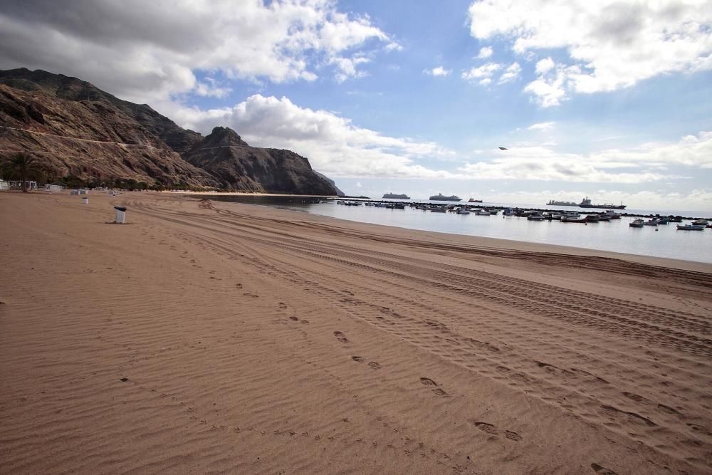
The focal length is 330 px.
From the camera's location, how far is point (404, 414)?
367 centimetres

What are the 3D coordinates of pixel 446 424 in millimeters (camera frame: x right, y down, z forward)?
(968, 1998, 3545)

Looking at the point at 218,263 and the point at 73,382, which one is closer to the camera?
the point at 73,382

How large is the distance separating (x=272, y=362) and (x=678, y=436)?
4823 millimetres

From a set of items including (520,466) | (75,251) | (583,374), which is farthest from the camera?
(75,251)

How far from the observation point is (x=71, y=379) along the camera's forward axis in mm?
3703

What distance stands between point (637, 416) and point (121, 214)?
71.0 ft

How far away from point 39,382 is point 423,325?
5.52 meters

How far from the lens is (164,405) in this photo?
135 inches

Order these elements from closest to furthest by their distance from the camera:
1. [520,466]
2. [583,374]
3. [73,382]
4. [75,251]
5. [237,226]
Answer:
[520,466] < [73,382] < [583,374] < [75,251] < [237,226]

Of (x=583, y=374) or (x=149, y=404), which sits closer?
(x=149, y=404)

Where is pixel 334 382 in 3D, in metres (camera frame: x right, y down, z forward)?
(-0.27, 1.82, 4.17)

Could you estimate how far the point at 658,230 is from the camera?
5609 cm

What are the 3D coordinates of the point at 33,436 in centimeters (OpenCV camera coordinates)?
(-277, 171, 285)

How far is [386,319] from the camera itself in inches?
262

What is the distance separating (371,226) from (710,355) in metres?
29.6

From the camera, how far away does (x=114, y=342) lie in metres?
4.68

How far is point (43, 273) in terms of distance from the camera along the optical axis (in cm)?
743

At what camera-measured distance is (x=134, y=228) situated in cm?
1684

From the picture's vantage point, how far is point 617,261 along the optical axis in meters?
17.1

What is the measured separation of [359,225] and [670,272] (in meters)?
25.2

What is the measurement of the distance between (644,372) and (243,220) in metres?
28.1
